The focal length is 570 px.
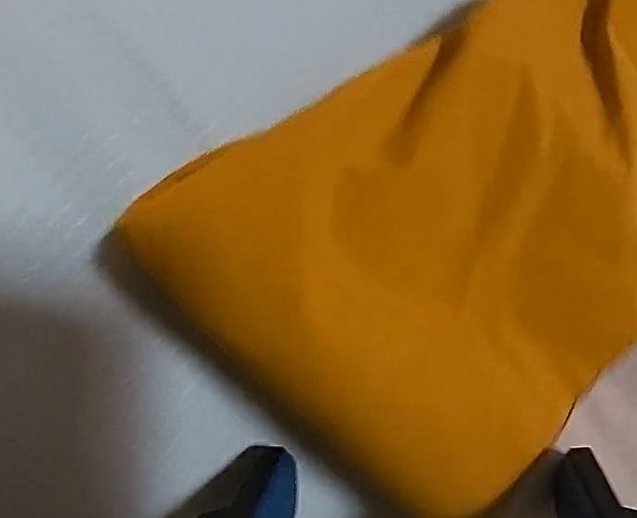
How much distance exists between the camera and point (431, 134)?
0.121 meters

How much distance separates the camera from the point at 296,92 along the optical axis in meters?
0.156

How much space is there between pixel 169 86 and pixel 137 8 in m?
0.025

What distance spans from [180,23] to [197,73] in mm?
16

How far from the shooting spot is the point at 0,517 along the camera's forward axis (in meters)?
0.098

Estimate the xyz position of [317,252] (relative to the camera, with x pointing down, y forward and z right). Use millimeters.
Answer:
(-1, 105, 0)

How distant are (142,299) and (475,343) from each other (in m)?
0.072

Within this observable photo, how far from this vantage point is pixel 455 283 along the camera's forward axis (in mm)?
117

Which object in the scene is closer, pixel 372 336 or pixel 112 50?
pixel 372 336

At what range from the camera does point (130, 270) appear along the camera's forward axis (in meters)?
0.122

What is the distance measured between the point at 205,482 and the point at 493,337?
0.072 meters

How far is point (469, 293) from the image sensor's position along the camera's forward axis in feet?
0.387

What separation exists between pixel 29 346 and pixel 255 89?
0.087m

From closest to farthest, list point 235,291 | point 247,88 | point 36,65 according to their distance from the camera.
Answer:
1. point 235,291
2. point 36,65
3. point 247,88

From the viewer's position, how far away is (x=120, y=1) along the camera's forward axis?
0.452ft

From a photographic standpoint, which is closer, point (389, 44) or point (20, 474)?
point (20, 474)

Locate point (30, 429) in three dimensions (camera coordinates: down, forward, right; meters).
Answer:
(0.033, 0.105, -0.061)

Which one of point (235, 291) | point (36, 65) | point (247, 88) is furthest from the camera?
point (247, 88)

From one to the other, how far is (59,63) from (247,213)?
7.3cm

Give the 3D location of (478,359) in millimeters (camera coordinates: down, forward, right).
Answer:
(21, 114, 33)

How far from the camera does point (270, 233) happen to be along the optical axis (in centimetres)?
10.3

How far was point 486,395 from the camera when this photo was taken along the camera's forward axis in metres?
0.112
